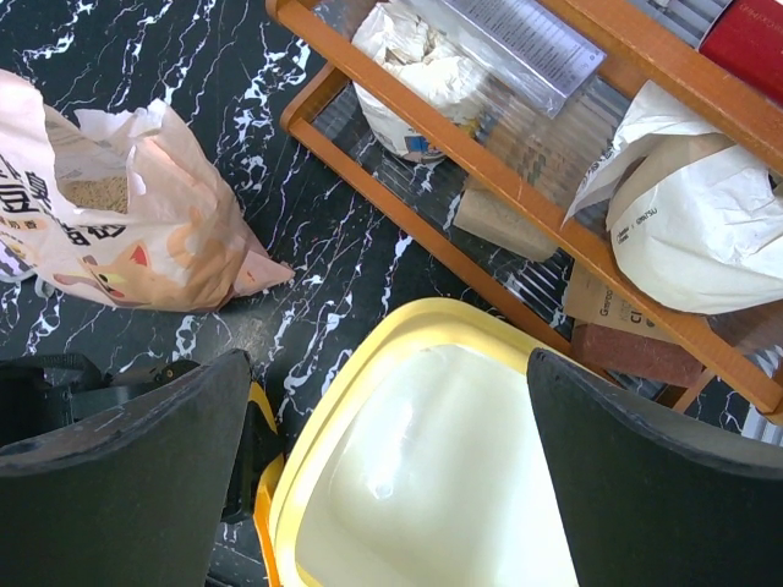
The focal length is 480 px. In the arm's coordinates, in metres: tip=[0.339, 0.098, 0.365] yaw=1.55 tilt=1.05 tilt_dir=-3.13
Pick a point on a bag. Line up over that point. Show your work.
Bag: pixel (155, 237)
Where the gripper would land: (415, 377)
Gap right in the picture ≈ -0.193 m
Gap up in the picture ≈ 0.104 m
Picture right, in the arm's axes = (cos(yaw), sin(yaw)) = (cos(1.55), sin(1.55)) = (0.021, 1.000)
Picture up, in the arm's axes = (-sin(yaw), cos(yaw)) = (-1.000, 0.021)
Move = gap right · picture right + gap up · picture up = -0.193 · (0.021, 1.000) + 0.104 · (-1.000, 0.021) = (-0.108, -0.191) m
New position = tip + move = (0.339, 0.098) + (-0.108, -0.191) = (0.231, -0.093) m
Length of the move = √((-0.108)² + (-0.191)²) = 0.219 m
Already lined up (within 0.02 m)? 0.219 ≥ 0.02, so no
